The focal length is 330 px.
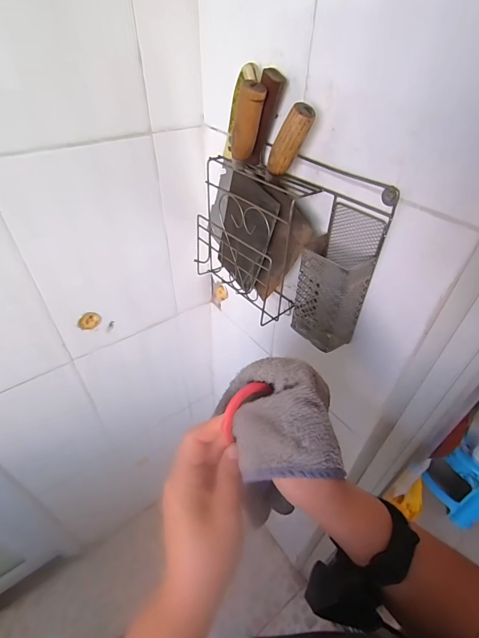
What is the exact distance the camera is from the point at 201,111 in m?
0.579

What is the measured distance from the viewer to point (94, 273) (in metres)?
0.641

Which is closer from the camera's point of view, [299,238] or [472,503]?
[299,238]

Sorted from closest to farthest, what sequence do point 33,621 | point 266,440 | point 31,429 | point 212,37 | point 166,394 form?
point 266,440, point 212,37, point 31,429, point 166,394, point 33,621

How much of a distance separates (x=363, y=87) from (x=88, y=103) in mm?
382

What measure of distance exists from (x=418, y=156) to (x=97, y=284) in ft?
1.869

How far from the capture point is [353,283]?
0.414 meters

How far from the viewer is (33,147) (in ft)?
1.552

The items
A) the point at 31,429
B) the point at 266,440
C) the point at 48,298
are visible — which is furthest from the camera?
the point at 31,429

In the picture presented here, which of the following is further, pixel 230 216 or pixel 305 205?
pixel 230 216

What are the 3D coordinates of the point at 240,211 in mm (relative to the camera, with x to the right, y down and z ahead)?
(1, -163, 504)

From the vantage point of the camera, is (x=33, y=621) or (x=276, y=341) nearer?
(x=276, y=341)

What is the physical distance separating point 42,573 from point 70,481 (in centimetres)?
63.4

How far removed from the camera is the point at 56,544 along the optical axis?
4.126 feet

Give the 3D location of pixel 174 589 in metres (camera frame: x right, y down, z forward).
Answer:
(-0.046, 0.192, 0.236)

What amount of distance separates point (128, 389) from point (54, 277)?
1.329ft

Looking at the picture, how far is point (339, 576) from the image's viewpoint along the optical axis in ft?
0.913

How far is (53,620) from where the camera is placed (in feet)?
3.731

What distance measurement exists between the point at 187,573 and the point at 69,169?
0.547 meters

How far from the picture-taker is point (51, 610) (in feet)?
3.778

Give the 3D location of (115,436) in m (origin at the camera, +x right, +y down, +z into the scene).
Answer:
(-0.358, 0.341, 0.963)

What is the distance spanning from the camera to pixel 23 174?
1.574 feet

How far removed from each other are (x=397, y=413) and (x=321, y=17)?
0.490m
